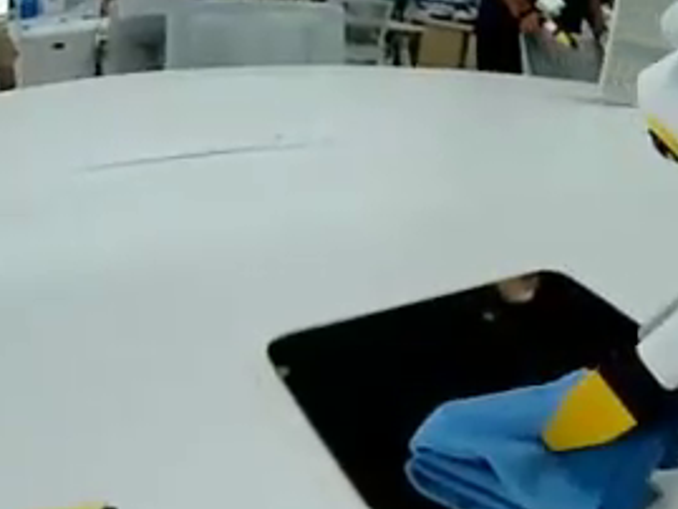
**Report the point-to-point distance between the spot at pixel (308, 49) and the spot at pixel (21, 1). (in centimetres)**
392.5 cm.

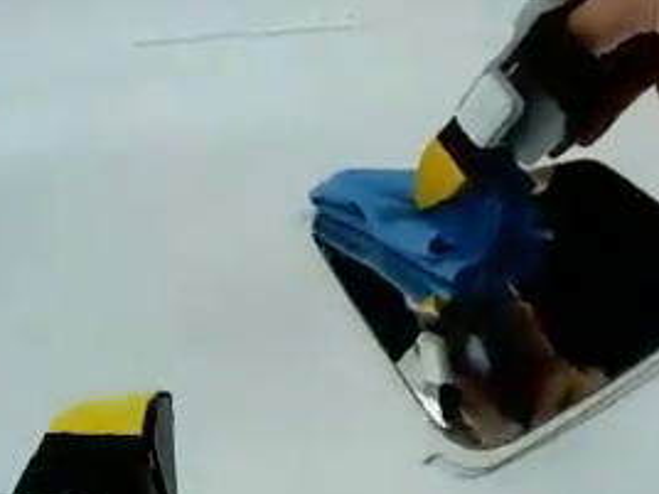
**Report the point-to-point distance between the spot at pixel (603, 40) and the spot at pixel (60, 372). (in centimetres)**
28.1 cm.

